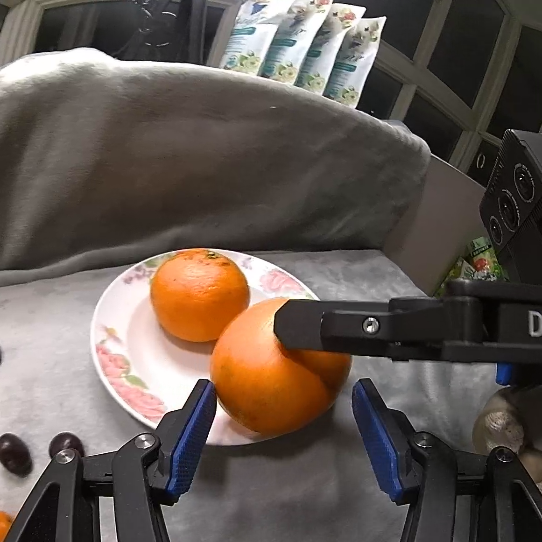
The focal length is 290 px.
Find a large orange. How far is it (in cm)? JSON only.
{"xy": [273, 388], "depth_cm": 10.6}
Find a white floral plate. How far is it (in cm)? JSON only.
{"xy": [149, 369], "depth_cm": 17.1}
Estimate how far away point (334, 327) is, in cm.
9.4
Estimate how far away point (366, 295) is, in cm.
32.7
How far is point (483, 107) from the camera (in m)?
1.162
